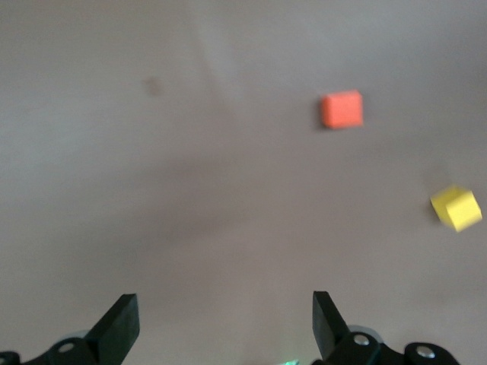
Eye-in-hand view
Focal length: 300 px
- If a robot used the orange cube at <340, 106>'s position as its estimate of where the yellow cube at <455, 205> is, which way would that estimate be off in the image, left or right?
- left
- If the orange cube at <340, 106> stays put and the yellow cube at <455, 205> is nudged sideways toward it, is the yellow cube at <455, 205> nudged left or right?
- left
- If you crop this photo from the bottom edge upward, is the yellow cube at <455, 205> the last of the two to be cut away, compared with the orange cube at <340, 106>?
- no
